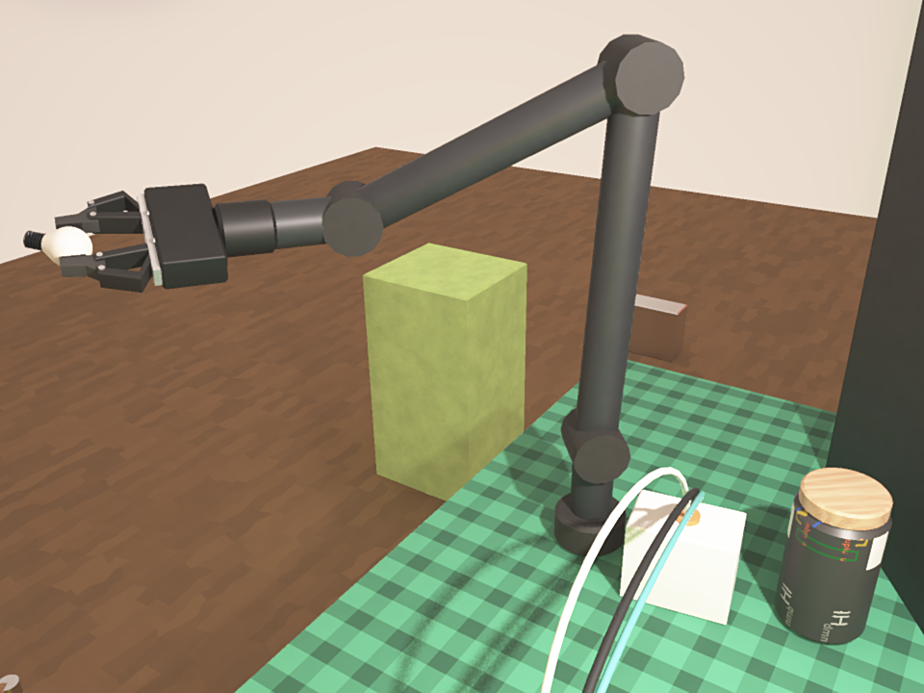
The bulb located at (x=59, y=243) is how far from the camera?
2.1 feet.

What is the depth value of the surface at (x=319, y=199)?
2.3 feet.

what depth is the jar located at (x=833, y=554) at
2.2 feet.

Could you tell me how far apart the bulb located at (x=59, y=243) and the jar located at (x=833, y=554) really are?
2.1 feet.

